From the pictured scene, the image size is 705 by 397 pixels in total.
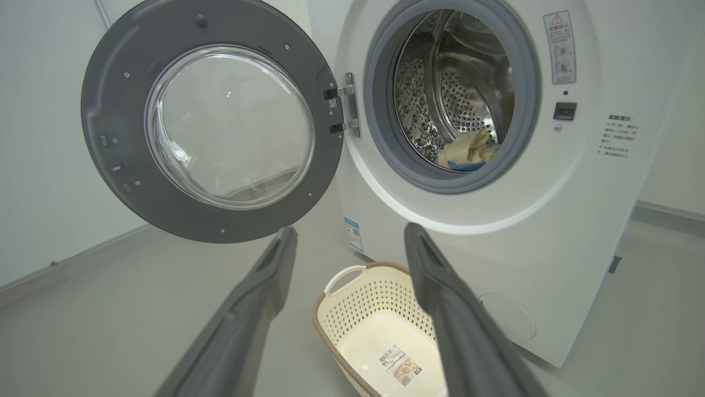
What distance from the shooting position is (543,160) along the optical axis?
0.369 metres

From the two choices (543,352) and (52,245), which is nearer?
(543,352)

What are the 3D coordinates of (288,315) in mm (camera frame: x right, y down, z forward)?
(-164, 299, 697)

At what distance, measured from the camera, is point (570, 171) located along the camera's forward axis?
1.104ft

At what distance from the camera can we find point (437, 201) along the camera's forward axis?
1.801ft

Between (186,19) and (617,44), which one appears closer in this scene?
(617,44)

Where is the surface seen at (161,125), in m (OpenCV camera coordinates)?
(-0.306, -0.118, 0.430)

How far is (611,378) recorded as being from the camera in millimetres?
467

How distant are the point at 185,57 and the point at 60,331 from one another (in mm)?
882

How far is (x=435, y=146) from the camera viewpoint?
0.677 m

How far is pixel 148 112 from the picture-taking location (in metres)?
0.418

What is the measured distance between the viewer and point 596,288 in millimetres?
367

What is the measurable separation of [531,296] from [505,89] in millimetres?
482

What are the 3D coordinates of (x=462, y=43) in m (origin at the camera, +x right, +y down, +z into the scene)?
(0.283, -0.400, 0.689)

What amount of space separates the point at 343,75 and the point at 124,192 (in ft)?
1.512

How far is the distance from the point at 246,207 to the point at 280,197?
7.2 cm

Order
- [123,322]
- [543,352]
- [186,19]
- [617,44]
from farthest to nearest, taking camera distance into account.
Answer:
1. [123,322]
2. [543,352]
3. [186,19]
4. [617,44]

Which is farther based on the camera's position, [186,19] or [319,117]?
[319,117]

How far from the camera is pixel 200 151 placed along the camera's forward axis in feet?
1.526

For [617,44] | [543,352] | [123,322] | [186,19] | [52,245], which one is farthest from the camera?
[52,245]

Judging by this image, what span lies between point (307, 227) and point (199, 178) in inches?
23.66

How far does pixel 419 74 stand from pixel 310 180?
381mm

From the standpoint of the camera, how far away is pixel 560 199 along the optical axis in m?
0.357
